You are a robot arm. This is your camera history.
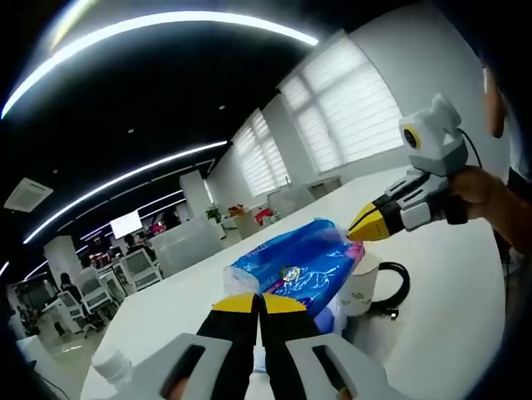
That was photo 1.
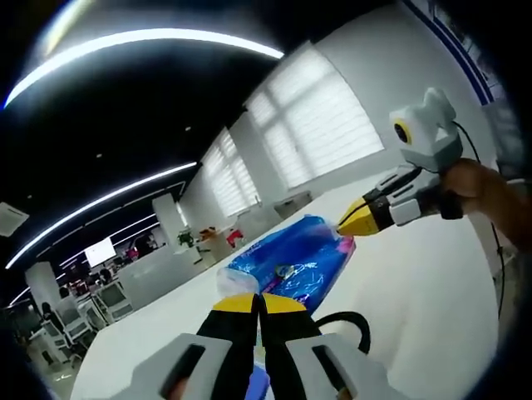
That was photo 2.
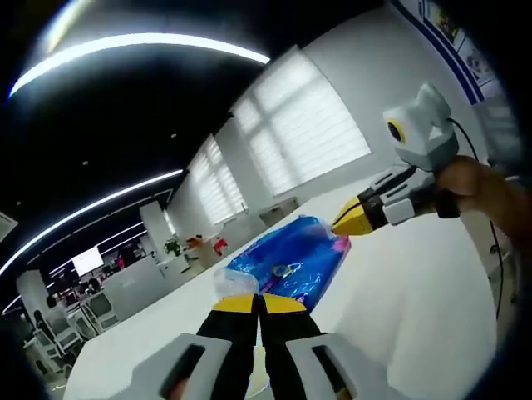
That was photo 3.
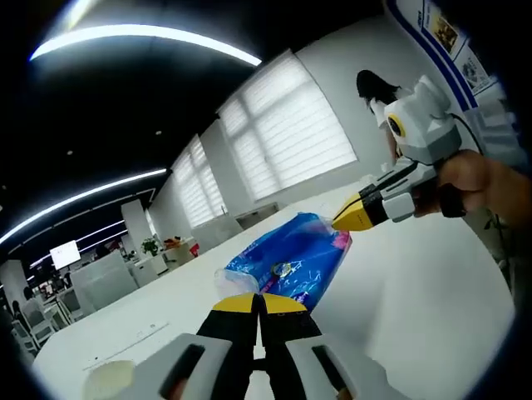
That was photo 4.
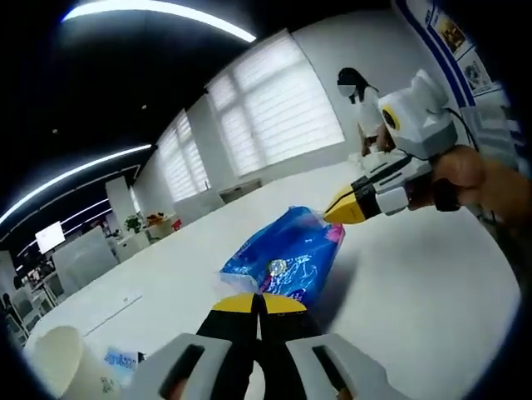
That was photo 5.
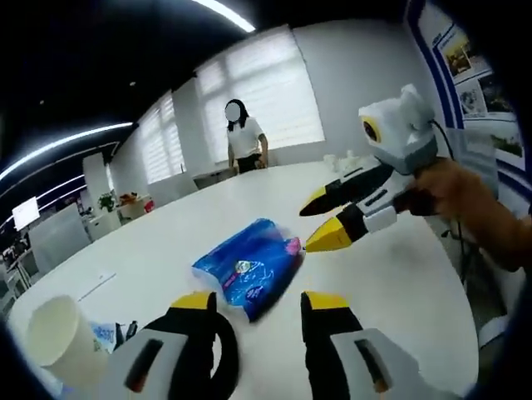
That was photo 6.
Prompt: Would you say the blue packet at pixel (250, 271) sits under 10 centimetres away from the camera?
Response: no

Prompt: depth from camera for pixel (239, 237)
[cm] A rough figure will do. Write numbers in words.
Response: twenty-two centimetres

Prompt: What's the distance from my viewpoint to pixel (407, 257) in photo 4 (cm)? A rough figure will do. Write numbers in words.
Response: twenty-one centimetres

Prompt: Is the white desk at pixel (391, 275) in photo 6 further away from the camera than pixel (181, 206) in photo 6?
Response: no

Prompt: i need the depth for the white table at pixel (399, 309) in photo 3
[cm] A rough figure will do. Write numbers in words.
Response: eighteen centimetres

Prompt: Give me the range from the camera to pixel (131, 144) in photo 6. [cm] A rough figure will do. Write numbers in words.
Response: three hundred fifty-one centimetres

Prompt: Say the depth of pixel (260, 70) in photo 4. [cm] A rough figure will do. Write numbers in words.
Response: two hundred centimetres

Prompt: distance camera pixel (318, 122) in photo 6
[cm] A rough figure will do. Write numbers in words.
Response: one hundred eighty-one centimetres

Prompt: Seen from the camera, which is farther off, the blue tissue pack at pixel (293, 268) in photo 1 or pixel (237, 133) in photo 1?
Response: pixel (237, 133) in photo 1

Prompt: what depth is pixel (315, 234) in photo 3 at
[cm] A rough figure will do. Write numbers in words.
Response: eighteen centimetres

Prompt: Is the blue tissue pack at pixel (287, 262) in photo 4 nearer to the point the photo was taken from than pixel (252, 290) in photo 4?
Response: no

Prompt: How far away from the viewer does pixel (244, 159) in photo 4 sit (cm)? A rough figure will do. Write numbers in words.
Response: two hundred sixty-nine centimetres

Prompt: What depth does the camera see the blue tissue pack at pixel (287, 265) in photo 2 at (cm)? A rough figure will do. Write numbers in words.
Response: fifteen centimetres

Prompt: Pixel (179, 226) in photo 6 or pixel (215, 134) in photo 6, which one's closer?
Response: pixel (179, 226) in photo 6

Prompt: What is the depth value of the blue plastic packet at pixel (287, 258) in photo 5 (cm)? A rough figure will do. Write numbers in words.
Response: fifteen centimetres

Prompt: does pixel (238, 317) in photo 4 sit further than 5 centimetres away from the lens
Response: yes

